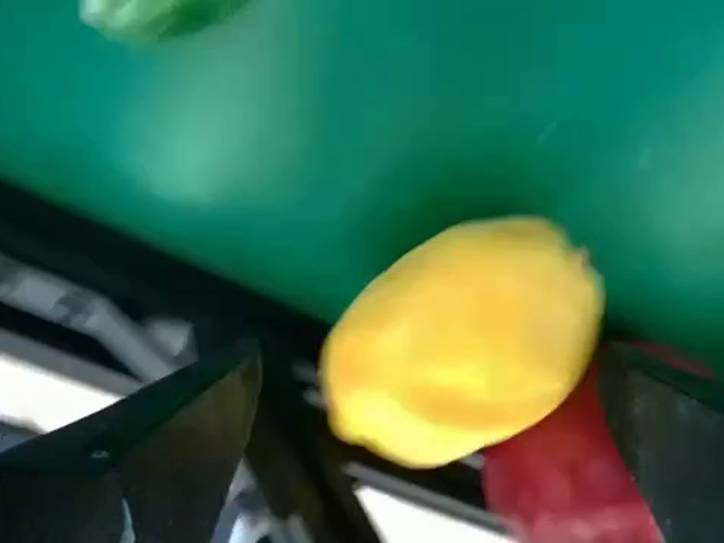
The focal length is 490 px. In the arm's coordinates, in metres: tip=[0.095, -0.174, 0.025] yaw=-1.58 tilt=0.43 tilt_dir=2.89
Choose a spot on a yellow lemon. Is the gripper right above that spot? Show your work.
Yellow lemon: at (465, 337)
Spot straight below the gripper: (412, 360)
Gap right in the image ≈ 0.011 m
Gap up in the image ≈ 0.007 m
Image right, in the arm's axes = (cos(yaw), sin(yaw)) = (cos(-1.58), sin(-1.58)) = (-0.009, -1.000)
Image up, in the arm's axes = (-sin(yaw), cos(yaw)) = (1.000, -0.009)
Move = gap right × image right + gap up × image up = 0.011 × (-0.009, -1.000) + 0.007 × (1.000, -0.009) = (0.007, -0.011) m
Goal = tip + move = (0.095, -0.174) + (0.007, -0.011) = (0.102, -0.185) m
Distance to move = √(0.007² + (-0.011)²) = 0.013 m
Lined up (within 0.02 m)? 0.013 < 0.02, so yes
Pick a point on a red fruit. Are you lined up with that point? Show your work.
Red fruit: at (563, 459)
Spot straight below the gripper: (412, 360)
Gap right in the image ≈ 0.038 m
Gap up in the image ≈ -0.023 m
Image right, in the arm's axes = (cos(yaw), sin(yaw)) = (cos(-1.58), sin(-1.58)) = (-0.009, -1.000)
Image up, in the arm's axes = (-sin(yaw), cos(yaw)) = (1.000, -0.009)
Move = gap right × image right + gap up × image up = 0.038 × (-0.009, -1.000) + (-0.023) × (1.000, -0.009) = (-0.023, -0.038) m
Goal = tip + move = (0.095, -0.174) + (-0.023, -0.038) = (0.072, -0.212) m
Distance to move = √((-0.023)² + (-0.038)²) = 0.044 m
Lined up (within 0.02 m)? 0.044 ≥ 0.02, so no
